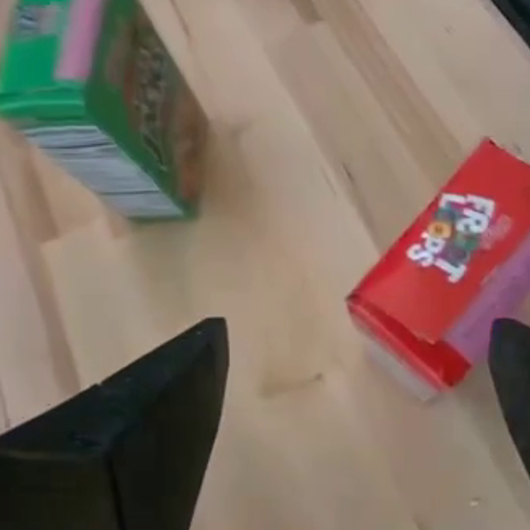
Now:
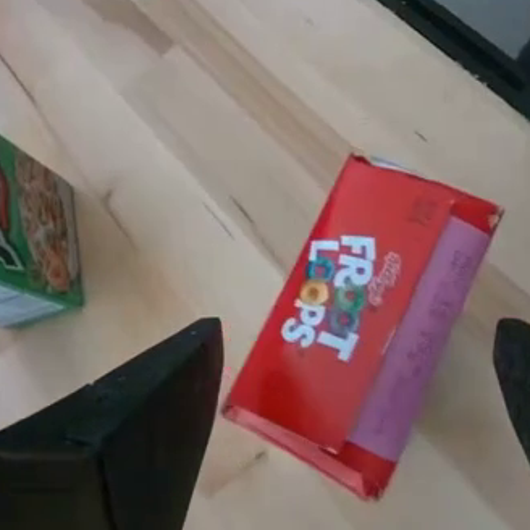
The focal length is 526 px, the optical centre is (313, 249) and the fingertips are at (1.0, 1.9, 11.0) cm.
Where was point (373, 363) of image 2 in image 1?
[473, 289]
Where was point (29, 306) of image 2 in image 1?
[158, 204]
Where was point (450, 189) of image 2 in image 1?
out of view
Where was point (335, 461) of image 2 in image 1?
[426, 354]
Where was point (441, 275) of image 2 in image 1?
out of view
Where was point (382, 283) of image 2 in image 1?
[493, 235]
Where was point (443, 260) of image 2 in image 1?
out of view
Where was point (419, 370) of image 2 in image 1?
[505, 304]
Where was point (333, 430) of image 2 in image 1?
[433, 328]
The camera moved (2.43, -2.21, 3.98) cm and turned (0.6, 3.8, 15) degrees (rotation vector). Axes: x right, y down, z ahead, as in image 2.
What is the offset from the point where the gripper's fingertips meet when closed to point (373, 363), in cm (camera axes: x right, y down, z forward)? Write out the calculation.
Match in image 1: (473, 289)
Lens distortion: small
Corrected for the turn = (473, 289) rotated by (-0.6, -3.8, -15) degrees = (442, 256)
Shift in y = 256 - 363 = -107 px
Pixels from centre = 256 - 249 = 7 px
Depth = (focal length × move down - pixels from centre × move ahead) / shift = (526 × (-2.21) - 7 × 3.98) / (-107) = (-1162.46 - 27.86) / (-107) = -1190.32 / (-107) = 11.1 cm
Right of the camera = (x - centre x) × depth / focal length = (373 - 313) × 11.1 / 526 = 1.3 cm
Down from the camera = (y - centre y) × depth / focal length = (363 - 249) × 11.1 / 526 = 2.4 cm
From the fingertips = (right, down, depth) - fingertips = (1.3, 2.4, 11.1) - (1.0, 1.9, 11.0) = (0.3, 0.5, 0.1) cm
Between the fingers? yes
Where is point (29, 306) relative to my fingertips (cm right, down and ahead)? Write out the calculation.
Match in image 1: (158, 204)
Lens distortion: small
Corrected for the turn = (158, 204) rotated by (-0.6, -3.8, -15) degrees = (114, 256)
Shift in x = 114 - 29 = 85 px
Pixels from centre = 114 - 313 = -199 px
Depth = (focal length × move right - pixels from centre × move ahead) / shift = (526 × 2.43 - (-199) × 3.98) / 85 = (1278.18 - (-792.02)) / 85 = 2070.2 / 85 = 24.4 cm
Right of the camera = (x - centre x) × depth / focal length = (29 - 313) × 24.4 / 526 = -13.2 cm
Down from the camera = (y - centre y) × depth / focal length = (306 - 249) × 24.4 / 526 = 2.6 cm
From the fingertips = (right, down, depth) - fingertips = (-13.2, 2.6, 24.4) - (1.0, 1.9, 11.0) = (-14.2, 0.7, 13.4) cm
Between the fingers? no
